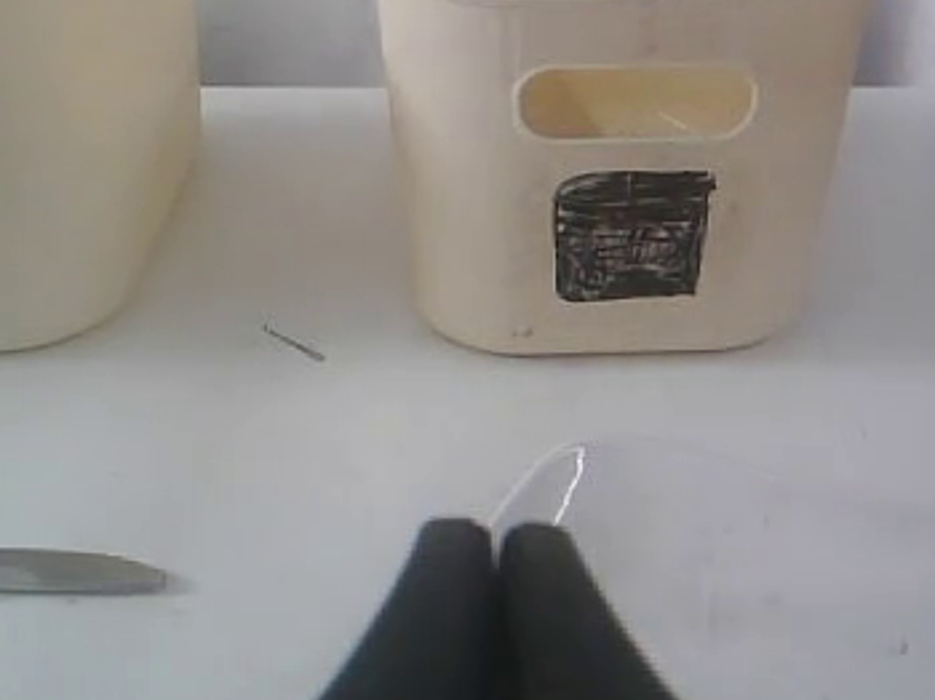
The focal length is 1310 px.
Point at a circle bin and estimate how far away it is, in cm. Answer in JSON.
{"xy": [618, 113], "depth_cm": 51.3}
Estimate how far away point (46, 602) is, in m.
0.371
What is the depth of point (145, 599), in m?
0.372
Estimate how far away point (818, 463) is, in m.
0.422
